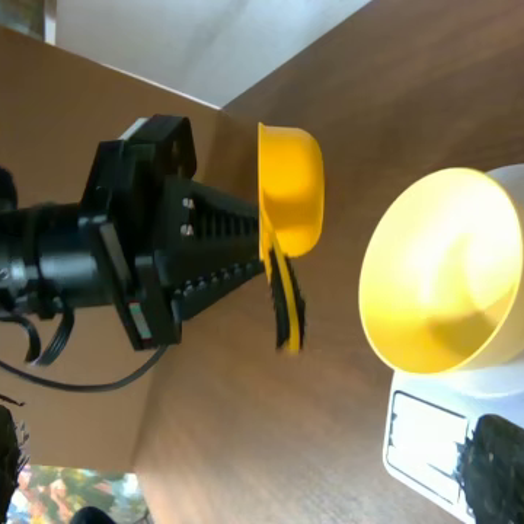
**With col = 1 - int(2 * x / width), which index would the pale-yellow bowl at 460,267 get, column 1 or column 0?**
column 0

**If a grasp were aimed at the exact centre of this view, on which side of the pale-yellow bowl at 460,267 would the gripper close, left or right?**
left

